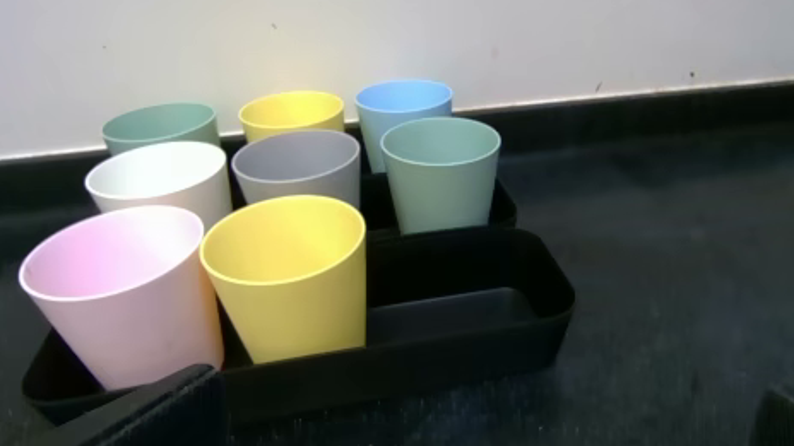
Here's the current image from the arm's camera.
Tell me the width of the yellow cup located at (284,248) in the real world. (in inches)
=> 2.4 inches
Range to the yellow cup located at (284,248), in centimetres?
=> 28.5 centimetres
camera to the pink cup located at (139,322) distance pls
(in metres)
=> 0.231 metres
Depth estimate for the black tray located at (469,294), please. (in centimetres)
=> 34.8 centimetres
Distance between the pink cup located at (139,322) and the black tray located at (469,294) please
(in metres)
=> 0.183 metres
